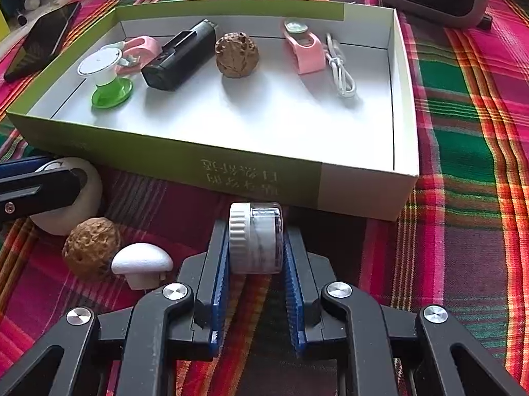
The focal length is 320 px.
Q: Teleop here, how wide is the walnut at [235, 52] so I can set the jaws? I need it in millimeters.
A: I'd say 28 mm.
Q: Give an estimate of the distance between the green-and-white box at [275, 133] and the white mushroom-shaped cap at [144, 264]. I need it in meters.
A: About 0.098 m apart.
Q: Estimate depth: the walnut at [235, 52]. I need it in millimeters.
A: About 193 mm from the camera.
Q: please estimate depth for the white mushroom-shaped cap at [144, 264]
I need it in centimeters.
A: Depth: 11.1 cm.
